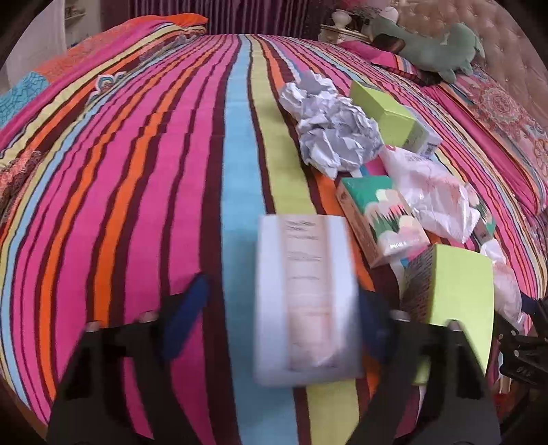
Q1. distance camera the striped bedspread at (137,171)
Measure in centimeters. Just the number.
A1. 15.6

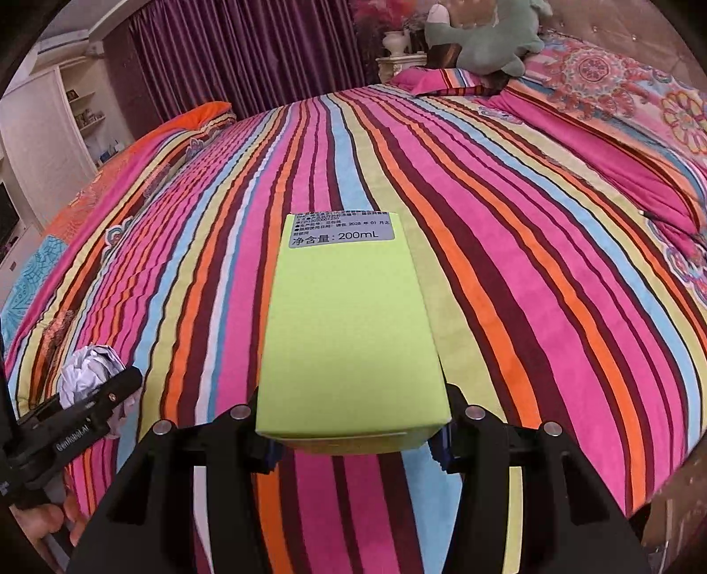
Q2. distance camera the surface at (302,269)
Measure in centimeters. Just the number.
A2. 9.0

